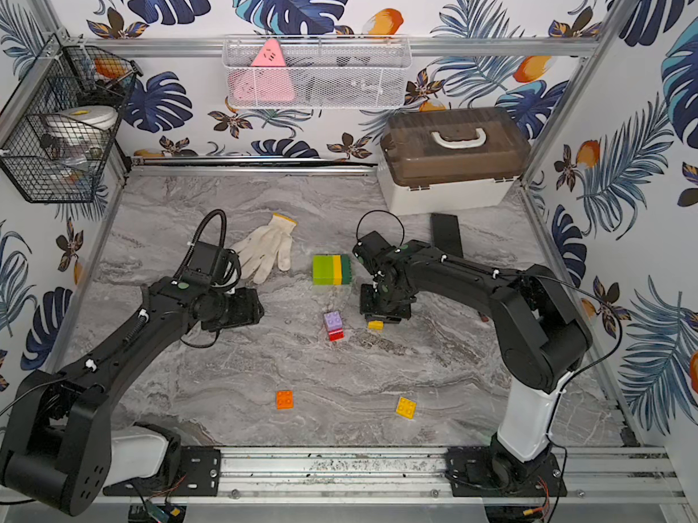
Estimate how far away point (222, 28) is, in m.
0.94
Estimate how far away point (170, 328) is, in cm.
57.1
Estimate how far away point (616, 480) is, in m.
0.77
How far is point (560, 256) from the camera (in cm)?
111.3
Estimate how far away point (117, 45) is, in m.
0.96
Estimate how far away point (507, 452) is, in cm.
65.7
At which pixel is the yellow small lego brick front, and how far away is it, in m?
(406, 407), 0.829 m
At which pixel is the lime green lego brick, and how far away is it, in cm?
(322, 265), 99.6 cm
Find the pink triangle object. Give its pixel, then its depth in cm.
(267, 81), 88.5 cm
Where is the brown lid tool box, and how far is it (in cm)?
(453, 158), 99.7 cm
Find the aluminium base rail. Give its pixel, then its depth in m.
(181, 476), 0.751 m
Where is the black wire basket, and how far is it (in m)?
(56, 135), 0.822 m
